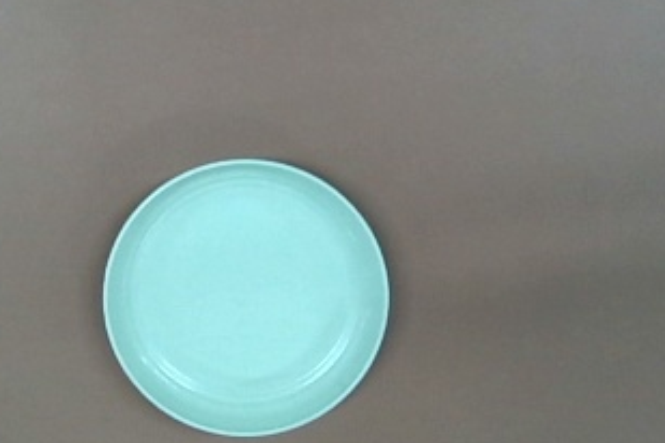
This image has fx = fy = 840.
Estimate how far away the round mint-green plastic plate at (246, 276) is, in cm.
58.6
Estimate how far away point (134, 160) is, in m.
0.590
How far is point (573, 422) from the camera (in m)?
0.615
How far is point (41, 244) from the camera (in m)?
0.597
